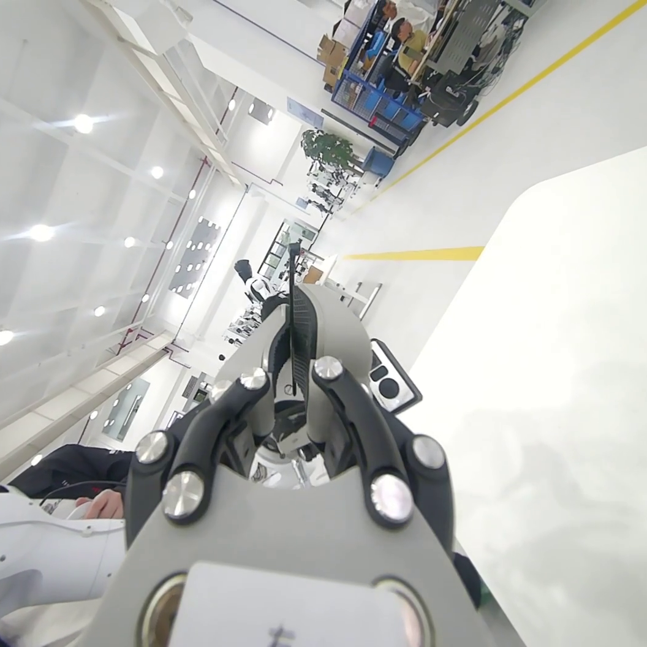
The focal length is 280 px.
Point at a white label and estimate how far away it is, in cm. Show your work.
Location: (230, 605)
Edges: (180, 604), (400, 604)
Size in pixels = 400 − 180 = 220 px
Actual size ≈ 3.6 cm
Depth = focal length × actual size ÷ size in pixels = 280 × 3.6 ÷ 220 = 4.6 cm
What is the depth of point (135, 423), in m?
6.226
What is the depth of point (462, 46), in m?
2.914
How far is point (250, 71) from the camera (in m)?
4.366
